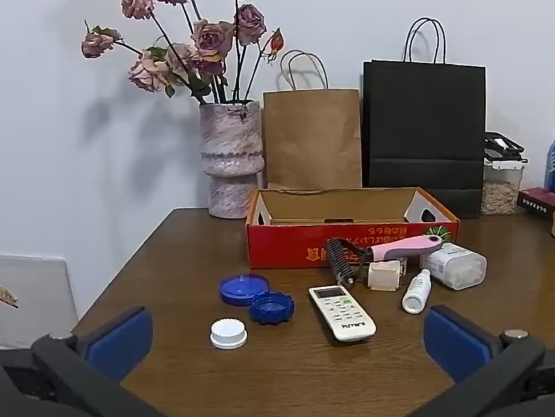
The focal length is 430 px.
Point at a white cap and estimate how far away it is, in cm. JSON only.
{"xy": [226, 335], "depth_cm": 44.0}
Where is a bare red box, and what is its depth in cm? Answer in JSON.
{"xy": [290, 226], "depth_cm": 62.0}
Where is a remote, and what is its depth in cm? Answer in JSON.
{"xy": [349, 324], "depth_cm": 44.3}
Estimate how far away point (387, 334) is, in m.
0.460
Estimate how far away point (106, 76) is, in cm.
91.9
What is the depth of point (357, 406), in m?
0.349
